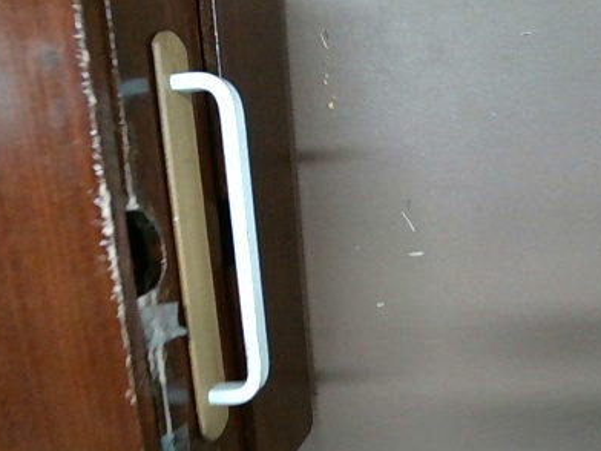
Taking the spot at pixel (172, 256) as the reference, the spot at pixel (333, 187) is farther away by 15.0 cm.
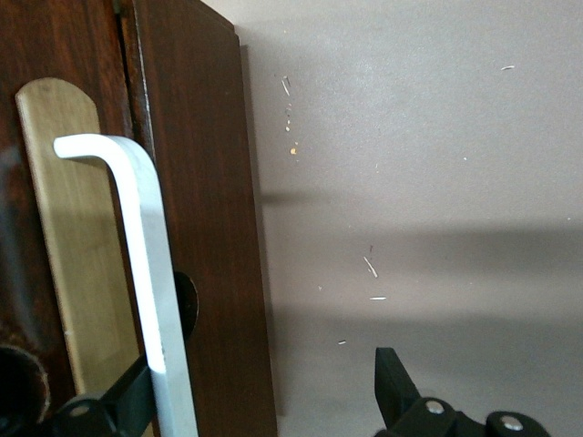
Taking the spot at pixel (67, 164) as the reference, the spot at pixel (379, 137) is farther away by 10.9 cm.
